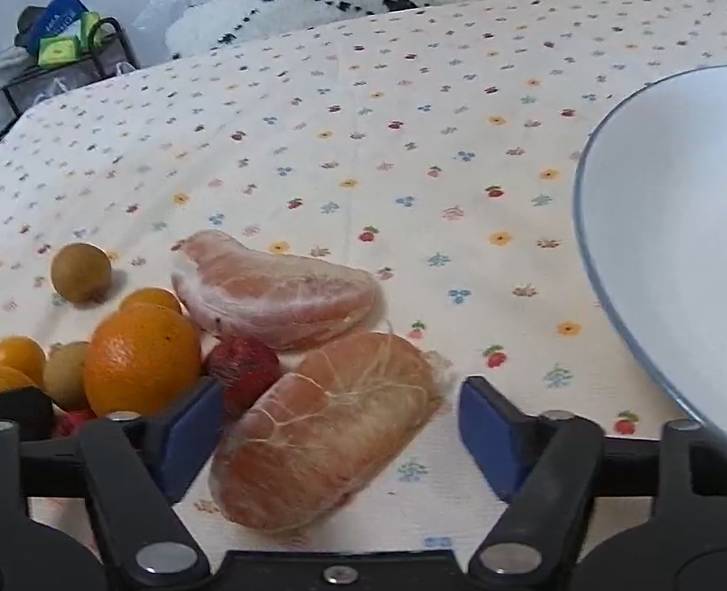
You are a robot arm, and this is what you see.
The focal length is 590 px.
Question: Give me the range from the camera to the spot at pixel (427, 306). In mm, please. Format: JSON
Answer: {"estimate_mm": 201}

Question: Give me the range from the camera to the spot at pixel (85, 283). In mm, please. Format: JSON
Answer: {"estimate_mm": 235}

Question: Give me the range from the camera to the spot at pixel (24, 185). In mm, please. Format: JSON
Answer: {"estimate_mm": 353}

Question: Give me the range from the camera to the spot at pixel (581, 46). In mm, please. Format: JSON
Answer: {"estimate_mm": 321}

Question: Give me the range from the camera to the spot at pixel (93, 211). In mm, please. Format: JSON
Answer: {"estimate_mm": 300}

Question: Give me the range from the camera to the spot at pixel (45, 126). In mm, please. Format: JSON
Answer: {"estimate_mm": 424}

